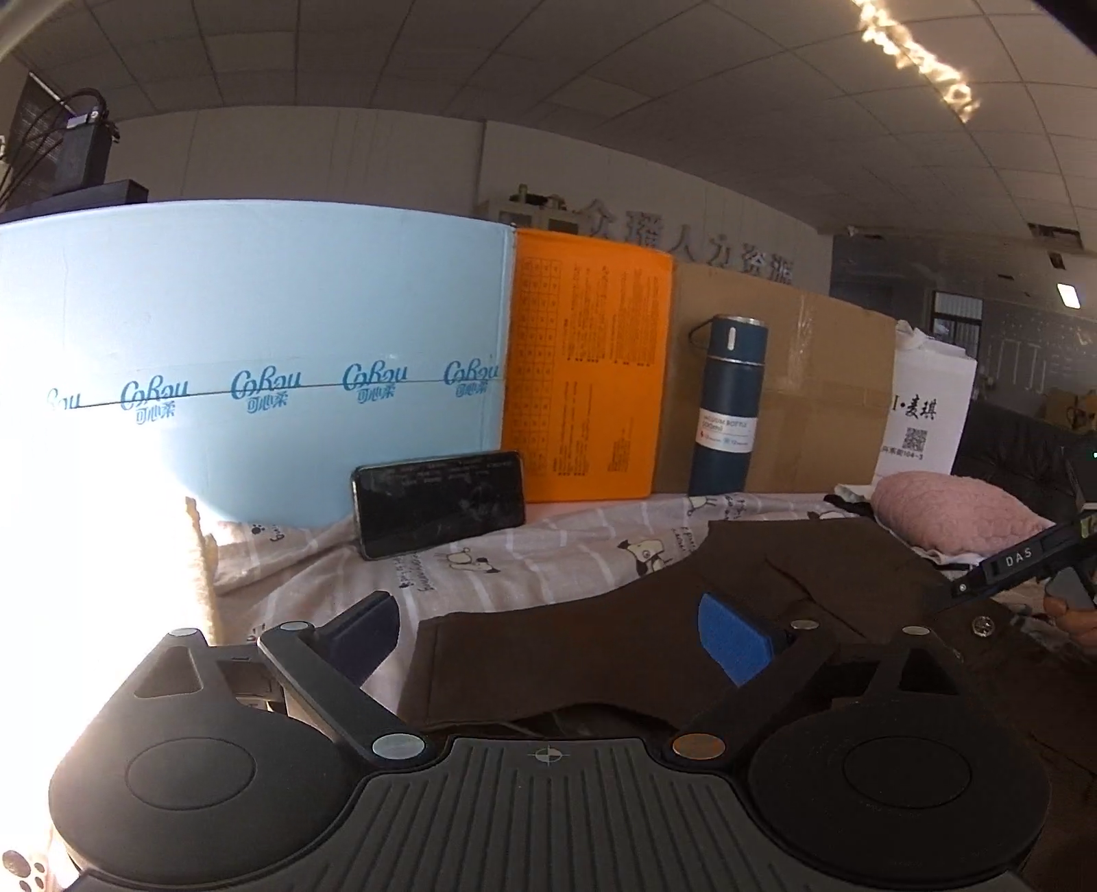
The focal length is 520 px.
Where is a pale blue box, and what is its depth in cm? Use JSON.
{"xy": [254, 358], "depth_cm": 30.5}
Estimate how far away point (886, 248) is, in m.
4.46
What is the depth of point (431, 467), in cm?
39.8
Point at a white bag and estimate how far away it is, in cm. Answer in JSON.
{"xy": [925, 411], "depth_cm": 71.5}
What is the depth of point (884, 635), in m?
0.28
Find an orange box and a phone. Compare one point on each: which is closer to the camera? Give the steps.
Orange box: at (583, 371), depth: about 50.2 cm
Phone: at (439, 500), depth: about 40.1 cm
Compare the depths: 40.1 < 50.2
Closer to the camera: phone
